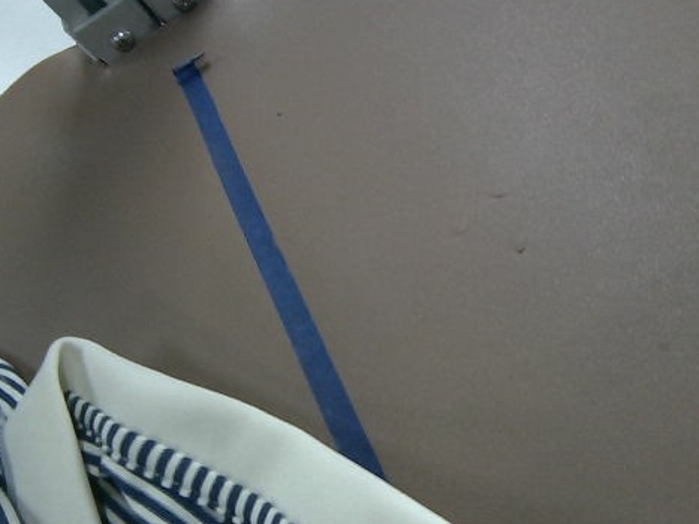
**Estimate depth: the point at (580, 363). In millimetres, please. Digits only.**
193

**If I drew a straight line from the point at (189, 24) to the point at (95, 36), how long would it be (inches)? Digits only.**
1.6

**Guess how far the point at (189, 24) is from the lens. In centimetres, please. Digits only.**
31.8

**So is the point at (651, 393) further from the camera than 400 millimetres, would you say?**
nope

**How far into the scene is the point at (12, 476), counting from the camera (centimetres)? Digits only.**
22.9

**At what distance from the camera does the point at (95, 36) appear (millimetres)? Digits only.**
308

